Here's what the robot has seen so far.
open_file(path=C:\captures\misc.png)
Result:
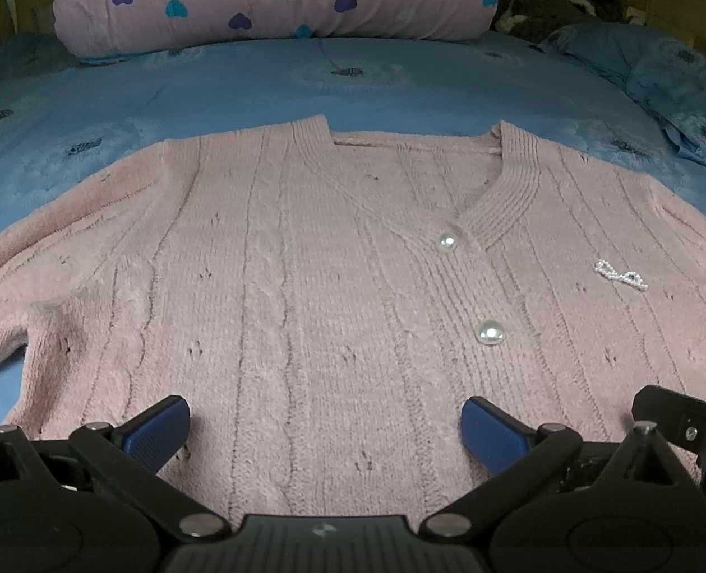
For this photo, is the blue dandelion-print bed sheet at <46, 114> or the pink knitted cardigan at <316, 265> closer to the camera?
pink knitted cardigan
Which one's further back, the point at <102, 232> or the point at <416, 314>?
point at <102, 232>
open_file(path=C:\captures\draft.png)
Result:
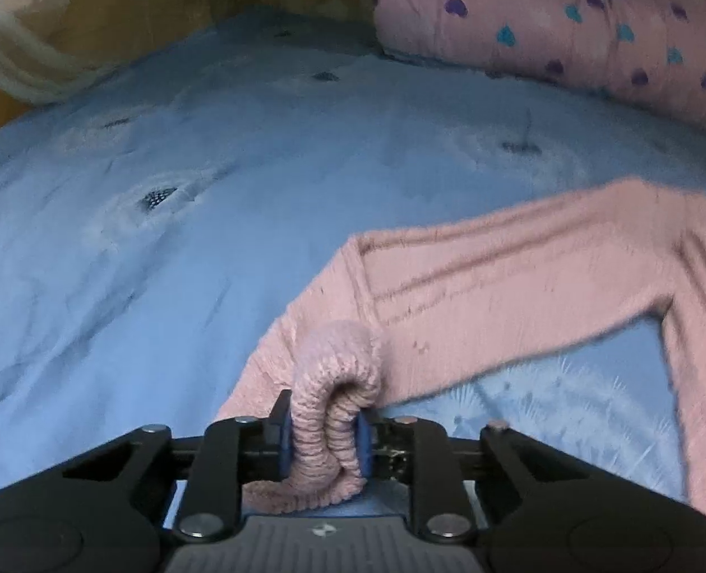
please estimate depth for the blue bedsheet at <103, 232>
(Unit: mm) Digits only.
299
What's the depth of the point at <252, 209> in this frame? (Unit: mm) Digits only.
317
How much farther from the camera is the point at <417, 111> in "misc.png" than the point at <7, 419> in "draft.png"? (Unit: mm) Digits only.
245
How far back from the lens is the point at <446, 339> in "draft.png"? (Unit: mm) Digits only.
212
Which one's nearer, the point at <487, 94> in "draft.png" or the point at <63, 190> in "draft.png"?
point at <63, 190> in "draft.png"
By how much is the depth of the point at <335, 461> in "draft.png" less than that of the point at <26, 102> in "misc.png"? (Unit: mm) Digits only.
386
